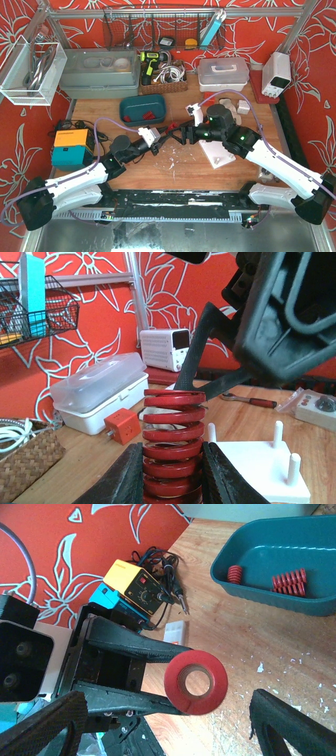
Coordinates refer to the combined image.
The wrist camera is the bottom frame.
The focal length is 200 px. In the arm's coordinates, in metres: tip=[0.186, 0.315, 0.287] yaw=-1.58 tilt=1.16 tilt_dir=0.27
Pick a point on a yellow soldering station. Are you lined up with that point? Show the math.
Yellow soldering station: at (134, 588)
Where the gripper would land if lowered vertically: (168, 699)
Offset right in the image ~ -0.211 m
Offset up in the image ~ 0.342 m
Image right, in the arm's axes = (cos(yaw), sin(yaw)) = (cos(-1.58), sin(-1.58)) = (-0.009, -1.000)
Image up, in the arm's axes = (-sin(yaw), cos(yaw)) = (1.000, -0.009)
Move = offset right * image right + offset up * image up = -0.211 * (-0.009, -1.000) + 0.342 * (1.000, -0.009) = (0.344, 0.208) m
Target = tip + move = (0.186, 0.315) + (0.344, 0.208) = (0.530, 0.523) m
Length of the move = sqrt(0.344**2 + 0.208**2) = 0.402 m
Lined up (within 0.02 m)? 0.402 >= 0.02, so no
